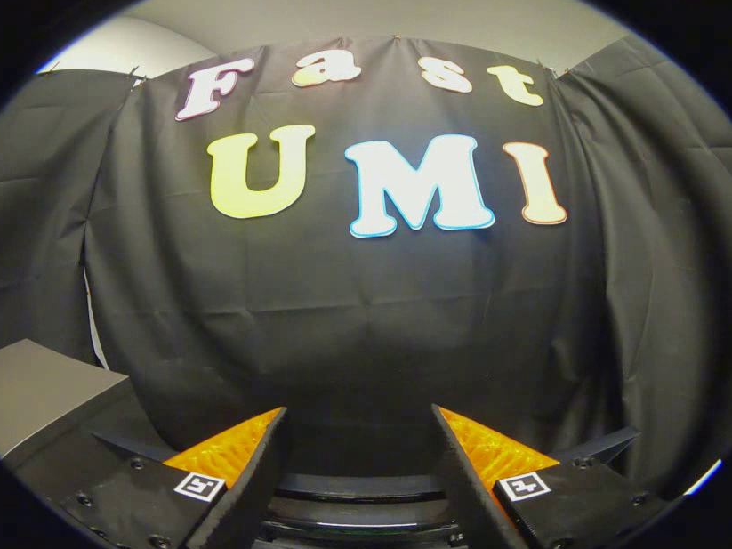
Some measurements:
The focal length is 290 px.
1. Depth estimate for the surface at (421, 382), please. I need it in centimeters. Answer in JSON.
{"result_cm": 67.6}
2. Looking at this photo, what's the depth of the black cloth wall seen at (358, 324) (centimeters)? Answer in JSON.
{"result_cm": 68.4}
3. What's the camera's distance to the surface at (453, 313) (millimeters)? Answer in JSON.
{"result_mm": 672}
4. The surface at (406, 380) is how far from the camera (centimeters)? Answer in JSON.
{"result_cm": 67.8}
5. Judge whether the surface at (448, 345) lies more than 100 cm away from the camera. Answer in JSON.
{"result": false}
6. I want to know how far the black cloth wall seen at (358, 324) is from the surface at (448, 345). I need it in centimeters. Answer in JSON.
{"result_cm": 22.8}
